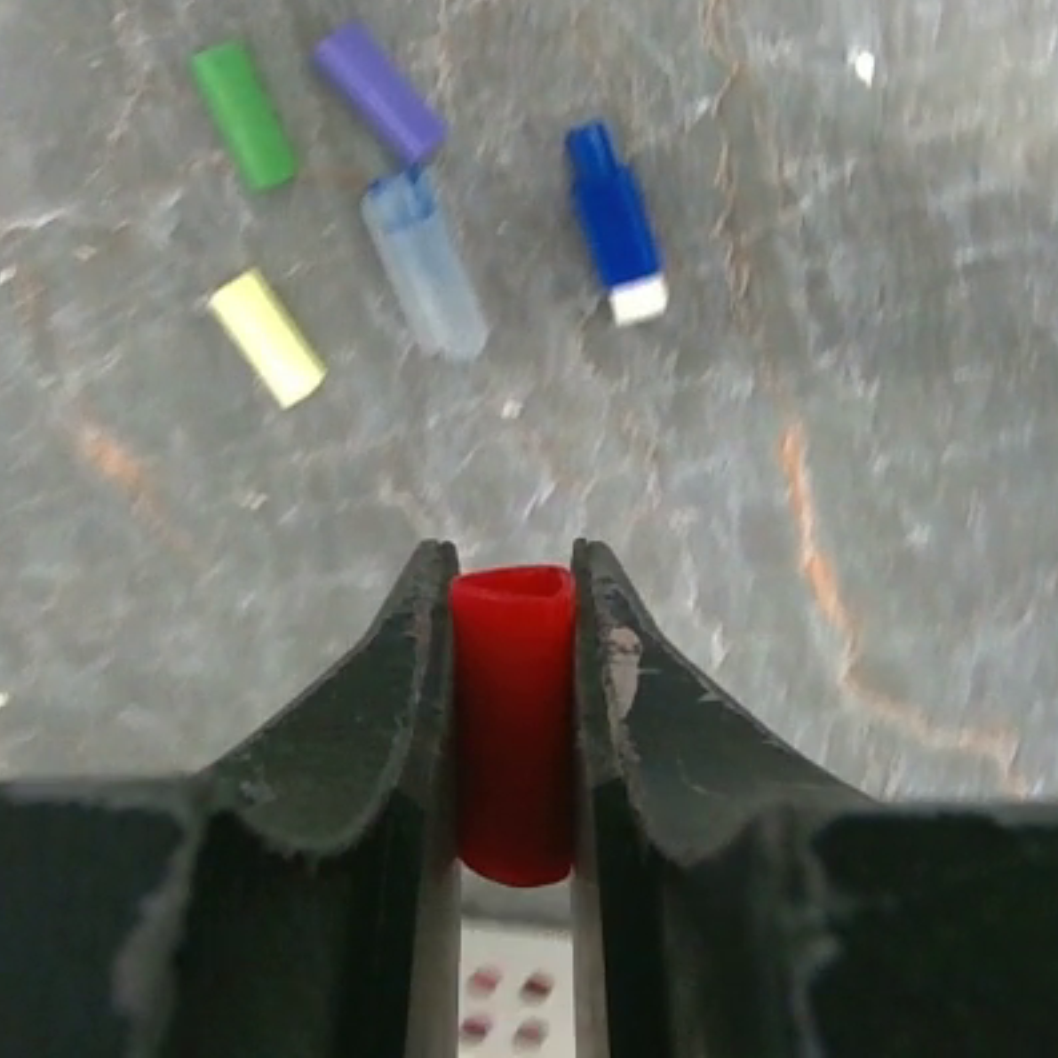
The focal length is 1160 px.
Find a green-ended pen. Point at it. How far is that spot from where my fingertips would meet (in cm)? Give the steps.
Where the fingertips would meet: pixel (519, 566), depth: about 14.9 cm
Green-ended pen: pixel (230, 86), depth: about 24.0 cm
Forward = object depth - fingertip depth = 24.0 - 14.9 = 9.1 cm
Right of the fingertips: about -6.1 cm
Down from the fingertips: about -8.8 cm
Total distance = sqrt(forward^2 + right^2 + down^2) = sqrt(9.1^2 + (-6.1)^2 + (-8.8)^2) = 14.1 cm
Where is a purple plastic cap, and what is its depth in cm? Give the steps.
Position in the image: (347, 57)
Opposite edges: (330, 33), (427, 153)
Size in the image = sqrt((427 - 330)^2 + (153 - 33)^2) = 154 px
Physical size: about 3.1 cm
Distance = focal length * physical size / size in the image = 1160 * 3.1 / 154 = 23.4 cm
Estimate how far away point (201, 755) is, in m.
0.327
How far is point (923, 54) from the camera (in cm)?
22.7
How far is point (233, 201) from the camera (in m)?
0.259
